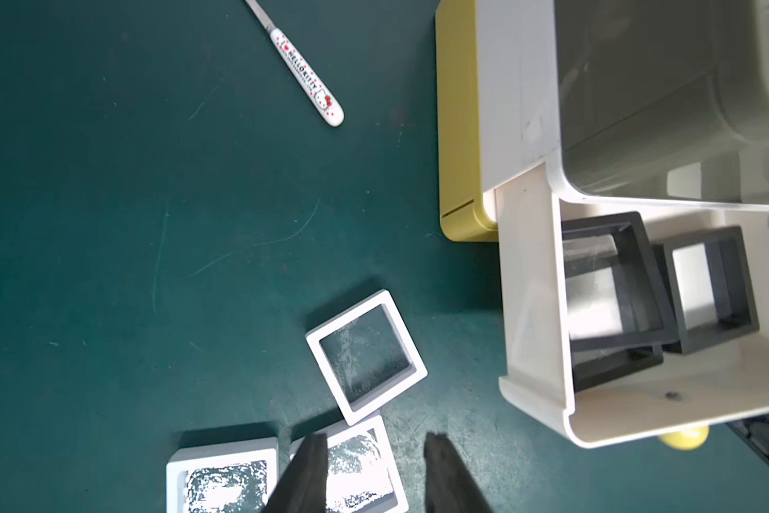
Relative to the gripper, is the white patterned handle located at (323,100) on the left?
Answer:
yes
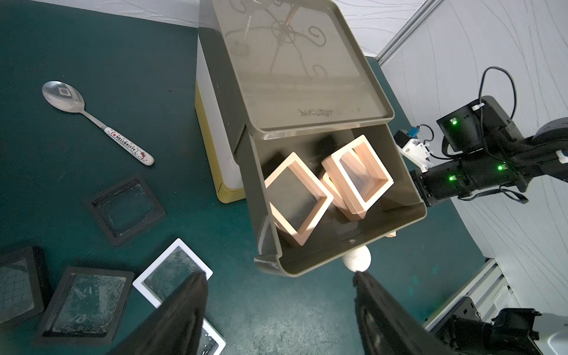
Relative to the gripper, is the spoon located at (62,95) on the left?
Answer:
yes
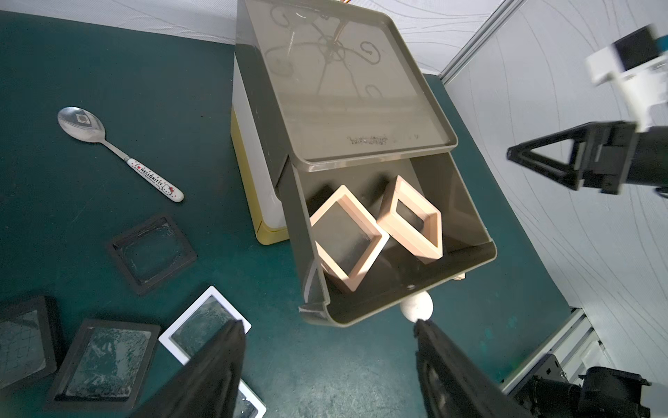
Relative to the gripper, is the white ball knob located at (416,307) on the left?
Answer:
no
